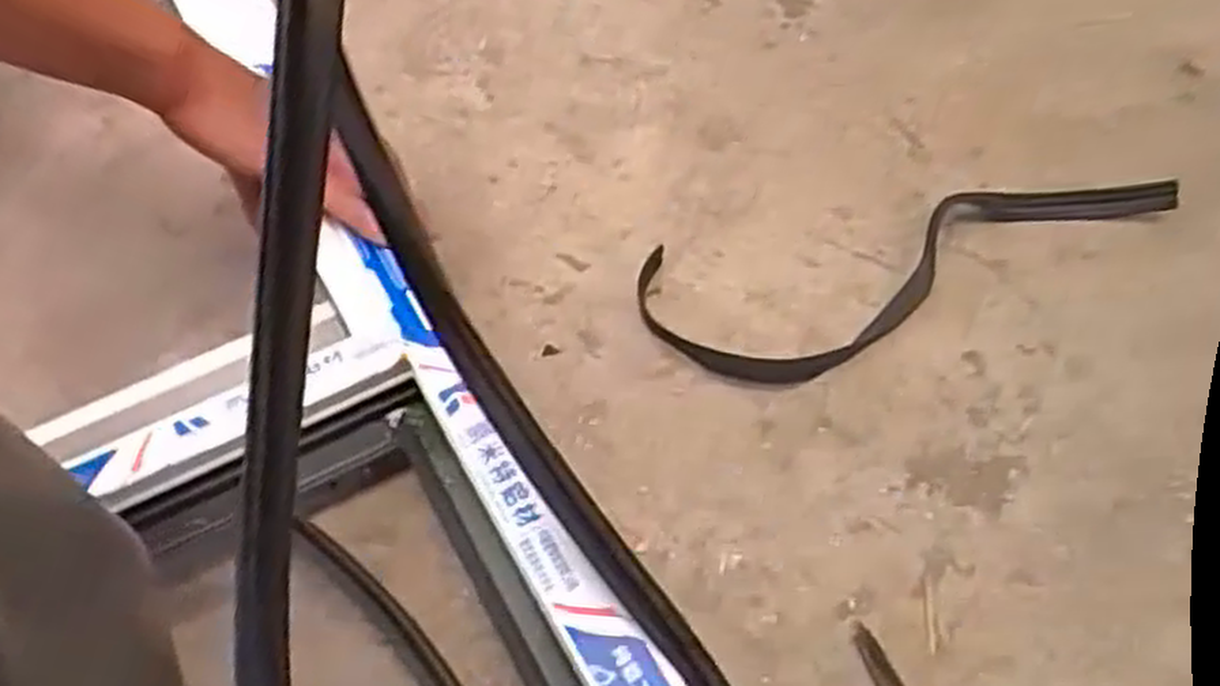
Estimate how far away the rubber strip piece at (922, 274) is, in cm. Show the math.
Edge pixels: (636, 303), (1177, 207)
Actual size ≈ 38.4 cm
Apparent size = sqrt((1177 - 636)^2 + (303 - 207)^2) = 549 px
Focal length ≈ 1030 px
Distance from the camera = focal length * actual size / apparent size = 1030 * 38.4 / 549 = 72.0 cm
